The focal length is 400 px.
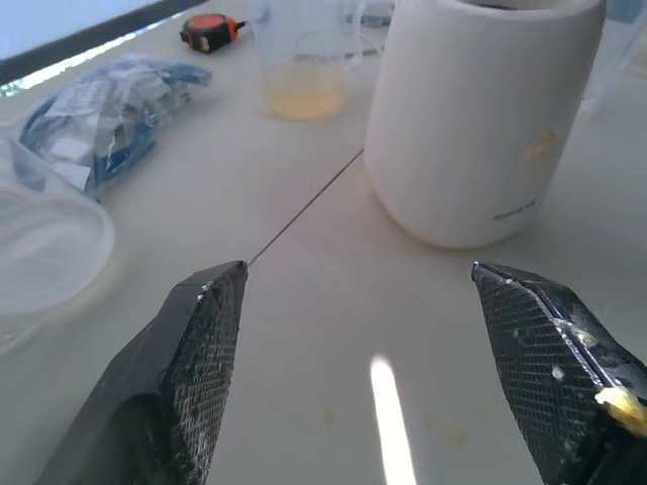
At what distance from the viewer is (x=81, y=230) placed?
309mm

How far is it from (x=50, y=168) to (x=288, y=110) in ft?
0.72

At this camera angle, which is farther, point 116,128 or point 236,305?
point 116,128

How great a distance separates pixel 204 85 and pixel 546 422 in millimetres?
444

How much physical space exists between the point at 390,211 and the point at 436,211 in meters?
0.04

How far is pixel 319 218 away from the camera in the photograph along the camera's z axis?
1.042 feet

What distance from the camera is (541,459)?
2.73 inches

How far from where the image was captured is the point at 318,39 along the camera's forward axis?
352 millimetres

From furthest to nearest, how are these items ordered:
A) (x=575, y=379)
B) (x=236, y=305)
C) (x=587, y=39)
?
(x=587, y=39)
(x=236, y=305)
(x=575, y=379)

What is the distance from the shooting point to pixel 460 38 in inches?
7.63

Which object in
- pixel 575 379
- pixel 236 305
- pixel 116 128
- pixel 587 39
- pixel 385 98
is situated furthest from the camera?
pixel 116 128

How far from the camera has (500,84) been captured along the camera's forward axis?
0.20 meters

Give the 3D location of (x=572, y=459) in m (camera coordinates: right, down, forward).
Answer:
(0.039, 0.033, 0.061)

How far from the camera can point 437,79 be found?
0.21 meters

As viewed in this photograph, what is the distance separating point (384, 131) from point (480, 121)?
6.4 cm

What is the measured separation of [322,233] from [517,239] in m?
0.14

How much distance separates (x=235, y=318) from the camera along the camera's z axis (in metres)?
0.09

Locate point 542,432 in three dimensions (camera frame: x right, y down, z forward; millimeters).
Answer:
(39, 33, 69)

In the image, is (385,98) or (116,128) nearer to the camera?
(385,98)

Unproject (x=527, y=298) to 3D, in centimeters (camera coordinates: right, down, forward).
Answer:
(3.9, 1.0, 7.5)

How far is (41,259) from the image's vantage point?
29.1 cm

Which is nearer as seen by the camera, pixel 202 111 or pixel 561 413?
pixel 561 413

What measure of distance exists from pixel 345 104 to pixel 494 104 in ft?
0.77
